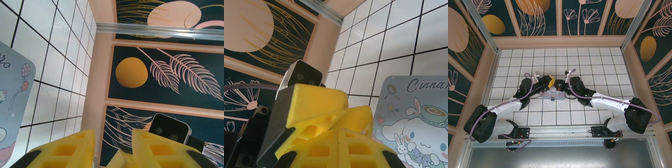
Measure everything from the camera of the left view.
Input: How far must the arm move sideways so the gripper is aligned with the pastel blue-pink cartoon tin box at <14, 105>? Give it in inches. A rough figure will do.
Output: left: 5
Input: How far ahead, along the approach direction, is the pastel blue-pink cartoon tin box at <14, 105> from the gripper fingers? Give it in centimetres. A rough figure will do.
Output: 6
